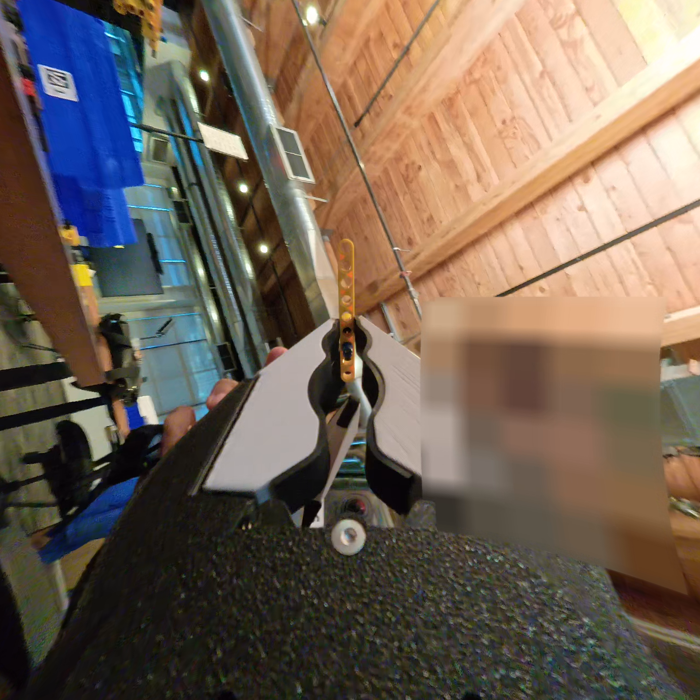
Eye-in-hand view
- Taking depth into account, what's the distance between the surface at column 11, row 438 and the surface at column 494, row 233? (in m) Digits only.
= 4.63
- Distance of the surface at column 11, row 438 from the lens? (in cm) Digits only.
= 261
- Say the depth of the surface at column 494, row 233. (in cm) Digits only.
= 253
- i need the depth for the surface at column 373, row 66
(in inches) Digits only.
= 122
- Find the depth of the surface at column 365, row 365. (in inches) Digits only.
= 4
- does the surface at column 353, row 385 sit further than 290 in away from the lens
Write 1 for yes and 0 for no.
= 0
